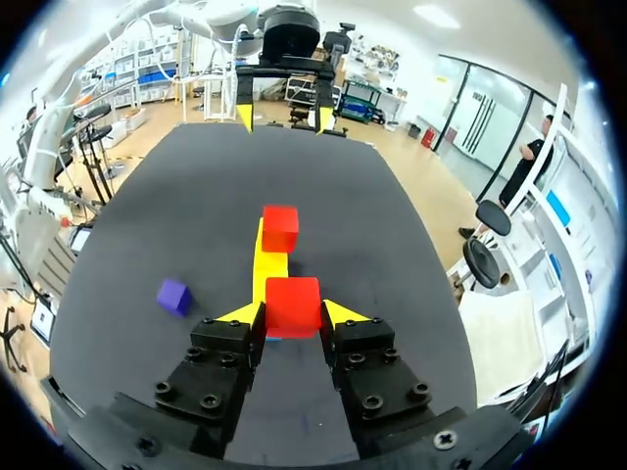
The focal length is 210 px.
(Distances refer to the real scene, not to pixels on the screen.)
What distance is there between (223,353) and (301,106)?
3917mm

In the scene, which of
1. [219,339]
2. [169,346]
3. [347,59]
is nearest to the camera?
[219,339]

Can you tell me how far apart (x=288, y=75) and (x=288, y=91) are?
3.649m

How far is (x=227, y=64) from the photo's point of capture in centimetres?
217.2

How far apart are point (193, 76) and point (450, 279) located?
9.783 ft

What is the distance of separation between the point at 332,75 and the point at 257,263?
259mm

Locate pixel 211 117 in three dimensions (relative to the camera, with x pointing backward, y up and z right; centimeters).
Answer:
(-253.2, 162.9, -130.0)

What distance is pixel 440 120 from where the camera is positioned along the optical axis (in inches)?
132.64

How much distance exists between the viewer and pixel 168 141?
460 mm

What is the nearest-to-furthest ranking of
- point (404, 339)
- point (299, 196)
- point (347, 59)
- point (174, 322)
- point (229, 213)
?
1. point (174, 322)
2. point (404, 339)
3. point (229, 213)
4. point (299, 196)
5. point (347, 59)

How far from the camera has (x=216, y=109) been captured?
2.701 m

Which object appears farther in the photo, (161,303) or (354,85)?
(354,85)

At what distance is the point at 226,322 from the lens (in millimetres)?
74

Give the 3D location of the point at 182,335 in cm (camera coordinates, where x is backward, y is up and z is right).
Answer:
(-18.9, -12.6, -13.6)

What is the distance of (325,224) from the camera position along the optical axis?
1.159 feet

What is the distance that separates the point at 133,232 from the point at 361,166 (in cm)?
54.1

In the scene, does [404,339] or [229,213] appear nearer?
[404,339]

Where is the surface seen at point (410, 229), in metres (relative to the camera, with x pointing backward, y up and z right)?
(-0.392, -0.004, 0.234)

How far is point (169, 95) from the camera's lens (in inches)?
119.88

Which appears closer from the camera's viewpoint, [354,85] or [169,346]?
[169,346]

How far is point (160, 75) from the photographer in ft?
8.397

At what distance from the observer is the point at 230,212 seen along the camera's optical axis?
1.084ft

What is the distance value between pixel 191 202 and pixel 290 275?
21.7cm
